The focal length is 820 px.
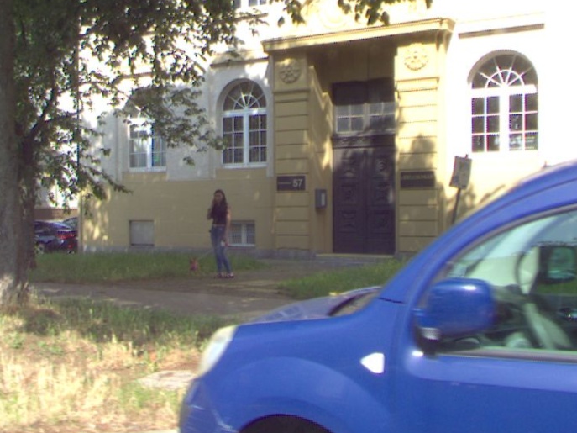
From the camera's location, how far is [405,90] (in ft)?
65.2

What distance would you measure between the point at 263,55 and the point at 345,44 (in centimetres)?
244

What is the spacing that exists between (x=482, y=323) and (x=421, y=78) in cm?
1721

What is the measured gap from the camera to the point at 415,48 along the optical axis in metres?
19.7

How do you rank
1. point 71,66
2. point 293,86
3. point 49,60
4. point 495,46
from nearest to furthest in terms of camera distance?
point 49,60 → point 71,66 → point 495,46 → point 293,86

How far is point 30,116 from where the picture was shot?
1698cm

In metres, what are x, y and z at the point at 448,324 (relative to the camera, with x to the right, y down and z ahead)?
(0.54, 0.36, 2.97)

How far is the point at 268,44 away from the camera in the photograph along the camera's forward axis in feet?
69.4

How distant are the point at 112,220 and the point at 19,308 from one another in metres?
15.0

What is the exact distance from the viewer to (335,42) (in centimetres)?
2038

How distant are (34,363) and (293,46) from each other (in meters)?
14.7

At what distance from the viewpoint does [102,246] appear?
24.4 metres

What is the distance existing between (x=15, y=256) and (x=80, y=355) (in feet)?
8.46

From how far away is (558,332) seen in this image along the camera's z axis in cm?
329

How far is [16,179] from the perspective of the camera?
9.88m

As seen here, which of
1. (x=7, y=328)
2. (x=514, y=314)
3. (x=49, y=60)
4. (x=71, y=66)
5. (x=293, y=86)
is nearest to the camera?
(x=514, y=314)

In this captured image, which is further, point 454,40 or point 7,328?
point 454,40

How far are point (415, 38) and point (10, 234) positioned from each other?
12495mm

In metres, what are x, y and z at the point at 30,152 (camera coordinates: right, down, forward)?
(-5.20, -1.23, 16.06)

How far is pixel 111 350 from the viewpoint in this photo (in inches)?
311

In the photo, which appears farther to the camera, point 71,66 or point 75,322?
point 71,66

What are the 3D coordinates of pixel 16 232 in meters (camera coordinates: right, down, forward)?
(-3.38, 0.19, 9.86)

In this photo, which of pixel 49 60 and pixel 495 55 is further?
pixel 495 55
